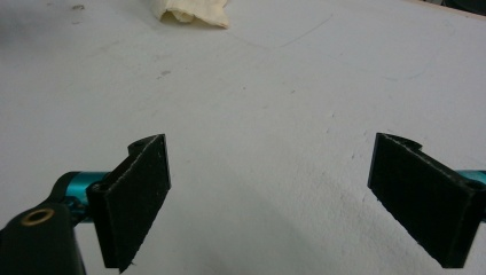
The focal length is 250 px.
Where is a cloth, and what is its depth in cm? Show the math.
Location: (191, 13)
Opposite edges: (154, 14), (225, 14)
Apparent size = 225 - 154 = 71 px
Real size ≈ 9.0 cm
Distance from the camera = focal length × real size / apparent size = 250 × 9.0 / 71 = 31.7 cm
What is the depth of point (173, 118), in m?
0.206
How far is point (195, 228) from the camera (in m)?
0.144
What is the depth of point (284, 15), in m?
0.335
